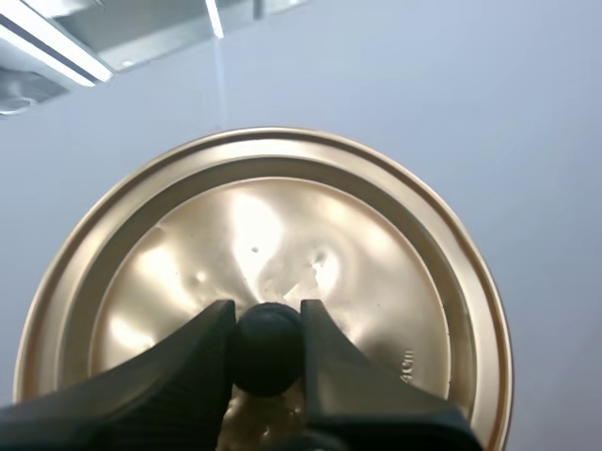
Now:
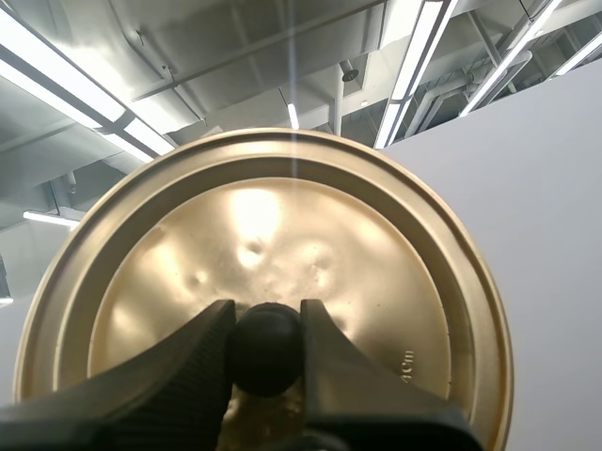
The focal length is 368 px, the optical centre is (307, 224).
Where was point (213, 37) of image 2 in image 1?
out of view
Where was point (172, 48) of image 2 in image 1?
out of view
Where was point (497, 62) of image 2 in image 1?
out of view
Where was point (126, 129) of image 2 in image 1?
out of view
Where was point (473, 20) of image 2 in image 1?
out of view
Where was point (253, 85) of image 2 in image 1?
out of view
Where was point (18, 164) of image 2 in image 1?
out of view
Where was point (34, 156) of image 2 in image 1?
out of view
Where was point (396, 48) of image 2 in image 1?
out of view
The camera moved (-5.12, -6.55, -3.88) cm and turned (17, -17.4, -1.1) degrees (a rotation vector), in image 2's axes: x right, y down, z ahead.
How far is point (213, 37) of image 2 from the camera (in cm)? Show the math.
In image 1: out of view, so can't triangulate
Depth by eye ~ 197.3 cm
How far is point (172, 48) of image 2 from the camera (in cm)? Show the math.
In image 1: out of view, so can't triangulate
Depth by eye ~ 196.2 cm
